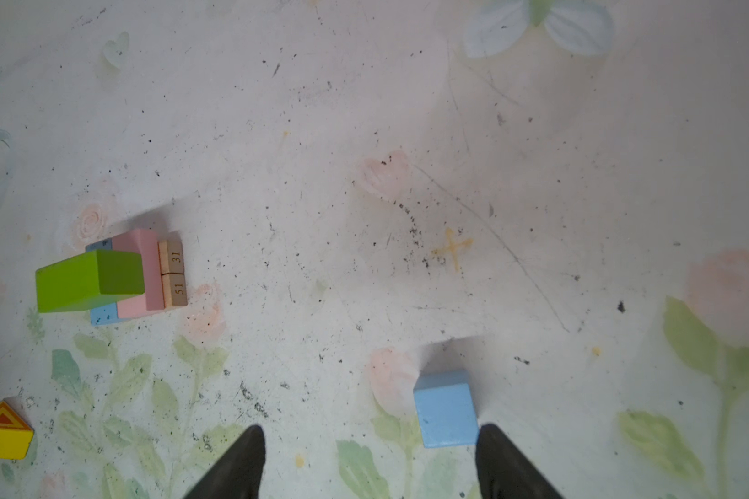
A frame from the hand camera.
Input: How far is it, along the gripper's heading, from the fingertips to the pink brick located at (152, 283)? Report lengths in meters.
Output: 0.143 meters
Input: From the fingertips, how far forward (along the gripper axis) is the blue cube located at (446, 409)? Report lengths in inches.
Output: 2.1 inches
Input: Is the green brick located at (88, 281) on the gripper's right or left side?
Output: Left
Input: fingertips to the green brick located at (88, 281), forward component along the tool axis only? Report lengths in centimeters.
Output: 11.5 centimeters
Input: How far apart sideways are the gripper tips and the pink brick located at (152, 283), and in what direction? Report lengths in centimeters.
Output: Left 16.2 centimeters
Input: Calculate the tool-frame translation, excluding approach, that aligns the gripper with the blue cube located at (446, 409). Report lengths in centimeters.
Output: Right 4.2 centimeters; down 5.0 centimeters
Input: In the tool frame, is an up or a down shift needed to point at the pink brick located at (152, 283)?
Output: Down
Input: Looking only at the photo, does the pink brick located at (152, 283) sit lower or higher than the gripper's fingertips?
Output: Higher
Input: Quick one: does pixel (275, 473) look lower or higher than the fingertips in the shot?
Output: Lower
